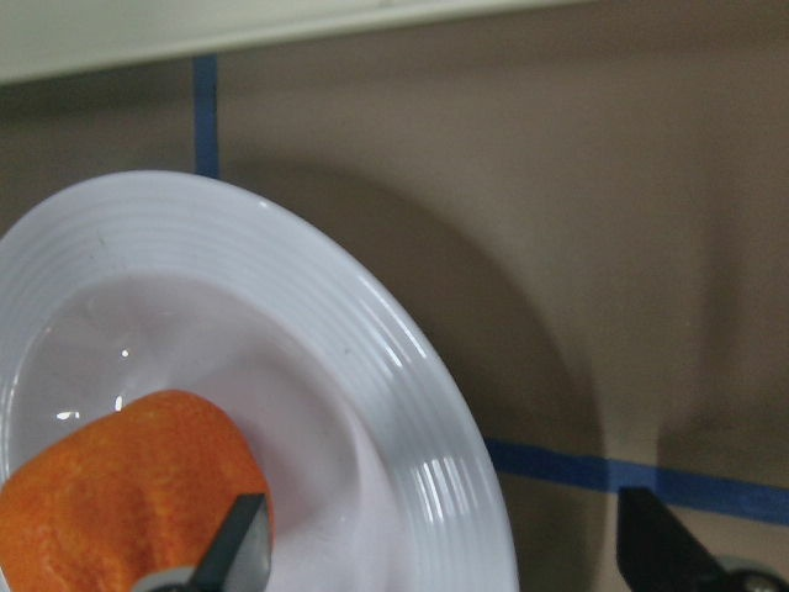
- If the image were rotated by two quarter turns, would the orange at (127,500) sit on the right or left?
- Right
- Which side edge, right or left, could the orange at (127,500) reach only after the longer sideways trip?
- Right
